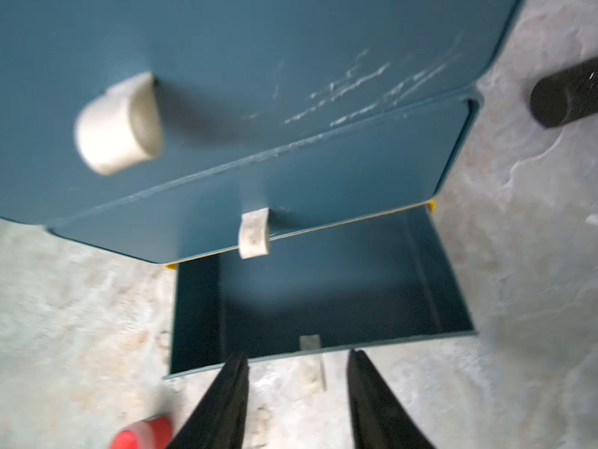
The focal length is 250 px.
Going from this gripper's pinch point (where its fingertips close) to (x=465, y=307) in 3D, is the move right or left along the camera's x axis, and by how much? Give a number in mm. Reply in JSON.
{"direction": "right", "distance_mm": 85}

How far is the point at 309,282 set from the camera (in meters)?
0.218

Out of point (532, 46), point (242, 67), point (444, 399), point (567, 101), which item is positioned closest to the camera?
point (242, 67)

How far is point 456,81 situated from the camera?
7.1 centimetres

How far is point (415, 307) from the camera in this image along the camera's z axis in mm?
189

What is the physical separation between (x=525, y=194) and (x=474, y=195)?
3.4 cm

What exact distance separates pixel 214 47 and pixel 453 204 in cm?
21.4

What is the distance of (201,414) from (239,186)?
7.2 cm

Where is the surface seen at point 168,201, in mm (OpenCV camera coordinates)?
(-56, -9, 106)

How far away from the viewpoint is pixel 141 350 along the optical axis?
245mm

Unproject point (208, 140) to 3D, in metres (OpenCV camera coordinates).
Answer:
(-0.029, -0.025, 0.078)

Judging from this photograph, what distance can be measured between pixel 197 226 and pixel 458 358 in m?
0.188

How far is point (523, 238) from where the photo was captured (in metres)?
0.189

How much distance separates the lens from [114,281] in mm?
284

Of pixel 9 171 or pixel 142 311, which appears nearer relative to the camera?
pixel 9 171

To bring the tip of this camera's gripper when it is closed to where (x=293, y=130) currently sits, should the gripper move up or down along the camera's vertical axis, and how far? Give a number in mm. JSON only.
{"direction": "up", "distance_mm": 78}

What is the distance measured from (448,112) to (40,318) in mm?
444

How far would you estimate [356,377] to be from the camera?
3.23 inches

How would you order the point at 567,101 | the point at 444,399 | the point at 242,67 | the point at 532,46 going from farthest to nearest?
the point at 532,46 → the point at 567,101 → the point at 444,399 → the point at 242,67

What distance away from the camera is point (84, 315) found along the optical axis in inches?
11.03

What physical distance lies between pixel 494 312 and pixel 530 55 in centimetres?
22.5

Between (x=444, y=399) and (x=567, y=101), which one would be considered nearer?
(x=444, y=399)

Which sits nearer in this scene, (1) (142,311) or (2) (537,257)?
(2) (537,257)

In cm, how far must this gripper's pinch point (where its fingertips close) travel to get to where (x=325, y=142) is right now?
7.7

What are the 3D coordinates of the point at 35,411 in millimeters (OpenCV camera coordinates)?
(-275, 181, 256)

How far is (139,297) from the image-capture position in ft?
0.875

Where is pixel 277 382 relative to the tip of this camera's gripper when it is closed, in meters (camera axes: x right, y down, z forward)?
(-0.015, 0.068, 0.106)
